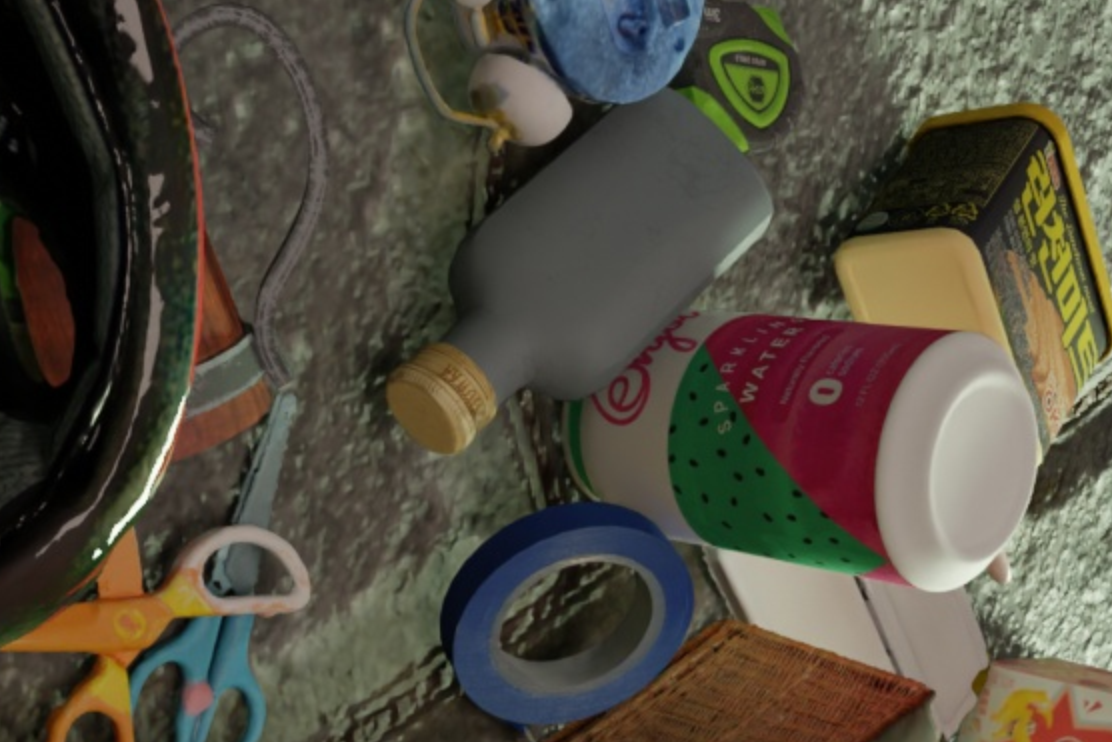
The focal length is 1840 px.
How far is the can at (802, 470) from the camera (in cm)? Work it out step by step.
Edges: (571, 404), (1031, 497)
Real size ~ 17.1 cm
Size in the image = sqrt((1031 - 571)**2 + (497 - 404)**2) = 469 px
Depth = focal length * real size / size in the image = 1840 * 17.1 / 469 = 67.1 cm
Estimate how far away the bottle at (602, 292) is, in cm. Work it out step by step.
Edges: (398, 424), (732, 136)
Real size ~ 15.6 cm
Size in the image = sqrt((732 - 398)**2 + (424 - 136)**2) = 441 px
Depth = focal length * real size / size in the image = 1840 * 15.6 / 441 = 65.1 cm
